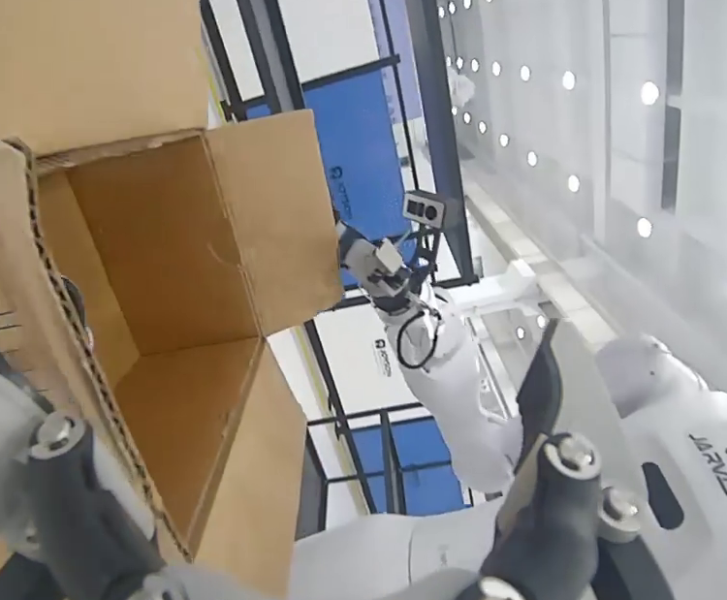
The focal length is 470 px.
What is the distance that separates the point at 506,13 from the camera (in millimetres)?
6252

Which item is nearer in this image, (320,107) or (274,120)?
(274,120)

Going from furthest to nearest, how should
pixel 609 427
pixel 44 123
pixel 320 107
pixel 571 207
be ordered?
pixel 571 207, pixel 320 107, pixel 44 123, pixel 609 427

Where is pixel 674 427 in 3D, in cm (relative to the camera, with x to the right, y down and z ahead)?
(30.2, 12.4, 46.7)

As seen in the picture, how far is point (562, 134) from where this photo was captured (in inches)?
241.03

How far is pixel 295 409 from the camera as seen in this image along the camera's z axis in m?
0.532

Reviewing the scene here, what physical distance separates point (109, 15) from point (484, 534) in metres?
0.578

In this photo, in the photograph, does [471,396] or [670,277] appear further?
[670,277]

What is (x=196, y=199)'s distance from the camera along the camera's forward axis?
441 mm

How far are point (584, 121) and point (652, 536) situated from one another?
244.99 inches

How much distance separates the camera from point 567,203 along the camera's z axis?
641.4 centimetres

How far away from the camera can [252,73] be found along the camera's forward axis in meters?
2.779

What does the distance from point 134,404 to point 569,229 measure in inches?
268.82

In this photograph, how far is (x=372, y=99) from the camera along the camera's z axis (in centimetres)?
293.3

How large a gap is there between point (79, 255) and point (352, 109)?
9.143 feet

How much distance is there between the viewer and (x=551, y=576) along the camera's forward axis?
64 millimetres

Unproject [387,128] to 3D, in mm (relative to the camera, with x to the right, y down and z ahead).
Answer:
(151, -1103, 3011)

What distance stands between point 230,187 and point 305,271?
127 mm

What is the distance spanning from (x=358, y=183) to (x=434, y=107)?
2161 millimetres

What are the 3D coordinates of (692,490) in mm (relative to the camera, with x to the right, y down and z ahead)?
(284, 165, 411)

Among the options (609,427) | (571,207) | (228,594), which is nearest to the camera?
(228,594)

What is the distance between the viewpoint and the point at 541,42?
5.894 metres

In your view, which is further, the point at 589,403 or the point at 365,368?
the point at 365,368
